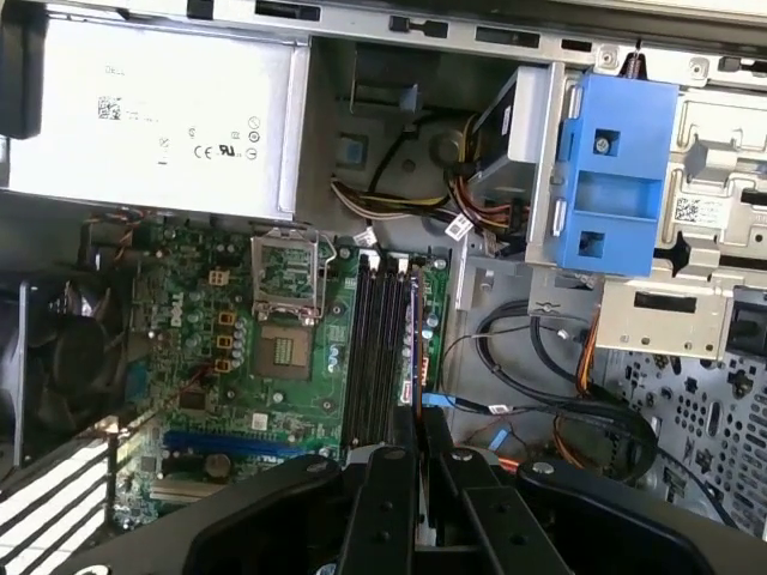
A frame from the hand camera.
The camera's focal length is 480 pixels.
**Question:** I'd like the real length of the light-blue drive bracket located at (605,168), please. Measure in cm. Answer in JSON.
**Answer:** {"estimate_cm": 8.2}

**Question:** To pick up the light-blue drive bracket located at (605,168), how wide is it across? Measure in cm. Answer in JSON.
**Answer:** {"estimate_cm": 4.5}

